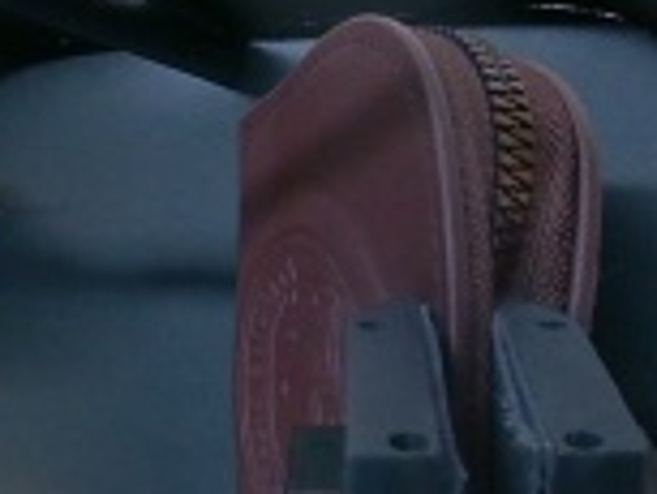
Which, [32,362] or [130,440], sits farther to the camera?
[32,362]

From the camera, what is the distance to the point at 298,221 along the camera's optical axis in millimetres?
166

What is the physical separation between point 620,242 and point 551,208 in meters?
0.054

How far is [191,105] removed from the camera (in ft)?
0.768

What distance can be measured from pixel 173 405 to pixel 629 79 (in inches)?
5.03

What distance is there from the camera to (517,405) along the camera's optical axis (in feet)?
0.279

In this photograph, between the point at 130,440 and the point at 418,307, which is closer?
the point at 418,307

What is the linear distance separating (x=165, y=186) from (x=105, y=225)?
22 mm

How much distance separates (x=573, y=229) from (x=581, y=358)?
0.041 m

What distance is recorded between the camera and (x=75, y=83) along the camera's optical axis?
257mm

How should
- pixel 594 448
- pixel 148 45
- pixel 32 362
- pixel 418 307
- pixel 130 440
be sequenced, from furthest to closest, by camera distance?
1. pixel 32 362
2. pixel 130 440
3. pixel 148 45
4. pixel 418 307
5. pixel 594 448

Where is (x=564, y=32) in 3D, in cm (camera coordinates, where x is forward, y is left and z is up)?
(18.5, -4.7, 4.2)

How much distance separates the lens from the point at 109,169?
246 millimetres

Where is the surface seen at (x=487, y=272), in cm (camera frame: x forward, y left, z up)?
(10.7, -1.8, -0.3)

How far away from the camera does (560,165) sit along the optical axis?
13.1cm

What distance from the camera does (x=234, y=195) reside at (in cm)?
22.4

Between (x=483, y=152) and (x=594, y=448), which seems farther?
(x=483, y=152)

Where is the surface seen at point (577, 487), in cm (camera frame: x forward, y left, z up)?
(7.5, -2.1, -2.0)

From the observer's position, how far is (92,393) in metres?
0.242

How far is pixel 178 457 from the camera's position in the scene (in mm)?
225

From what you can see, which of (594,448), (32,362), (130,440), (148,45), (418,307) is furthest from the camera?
(32,362)

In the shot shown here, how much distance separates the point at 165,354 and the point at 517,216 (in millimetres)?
129
